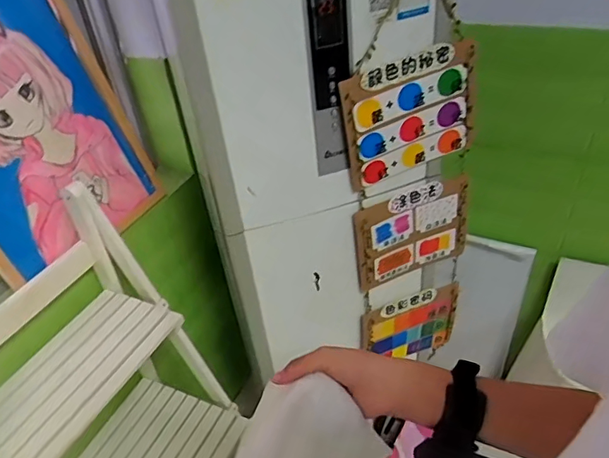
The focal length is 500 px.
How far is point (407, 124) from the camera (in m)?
1.053
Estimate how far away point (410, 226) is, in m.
1.229
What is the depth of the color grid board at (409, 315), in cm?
144.0
